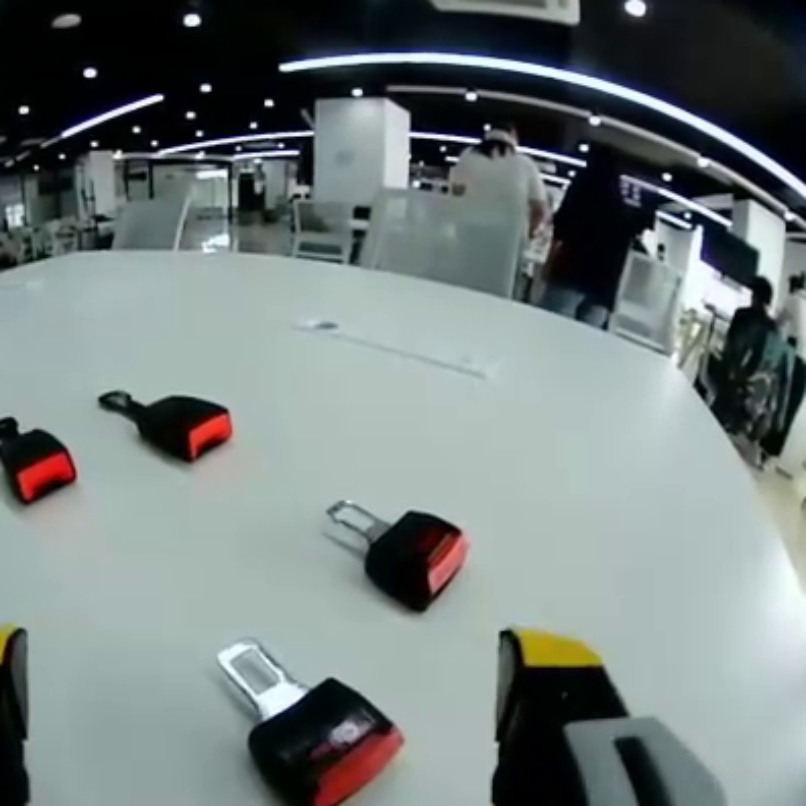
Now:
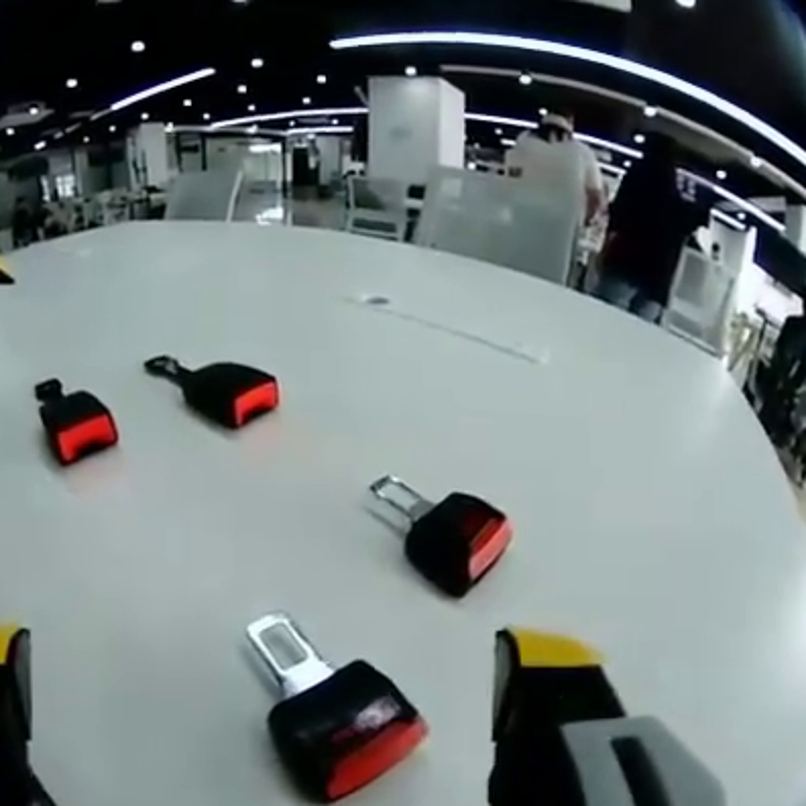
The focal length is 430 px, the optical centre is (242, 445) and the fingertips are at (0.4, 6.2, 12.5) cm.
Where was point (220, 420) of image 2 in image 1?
[175, 453]
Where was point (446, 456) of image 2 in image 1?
[399, 476]
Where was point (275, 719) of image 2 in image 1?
[255, 741]
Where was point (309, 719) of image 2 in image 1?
[288, 739]
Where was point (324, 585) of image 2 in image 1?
[289, 609]
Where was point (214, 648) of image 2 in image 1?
[186, 678]
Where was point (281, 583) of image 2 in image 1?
[247, 610]
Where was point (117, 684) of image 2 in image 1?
[95, 718]
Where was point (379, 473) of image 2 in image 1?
[335, 498]
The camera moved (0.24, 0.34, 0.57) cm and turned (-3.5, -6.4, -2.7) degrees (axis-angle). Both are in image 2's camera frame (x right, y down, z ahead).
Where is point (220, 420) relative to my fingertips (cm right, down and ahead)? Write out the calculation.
In image 1: (175, 453)
Lens distortion: small
Without the rotation = (175, 453) rotated by (3.5, 6.4, 2.7) degrees = (224, 425)
Parallax in y = 425 − 420 = 5 px, too small to triangulate
Depth by eye ≈ 32.7 cm
Right of the camera = (x − centre x) × depth / focal length = (220 − 242) × 32.7 / 430 = -1.7 cm
Down from the camera = (y − centre y) × depth / focal length = (420 − 445) × 32.7 / 430 = -1.9 cm
From the fingertips = (right, down, depth) − fingertips = (-1.7, -1.9, 32.7) − (0.4, 6.2, 12.5) = (-2.1, -8.1, 20.2) cm
Between the fingers? no
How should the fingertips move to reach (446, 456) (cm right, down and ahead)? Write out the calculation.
In image 1: (399, 476)
Lens distortion: too large to triangulate
Depth by eye ≈ 29.0 cm
Right of the camera ≈ 14.9 cm
Down from the camera ≈ 0.8 cm
From the fingertips = (right, down, depth) − fingertips = (14.9, 0.8, 29.0) − (0.4, 6.2, 12.5) = (14.5, -5.4, 16.5) cm
Between the fingers? no
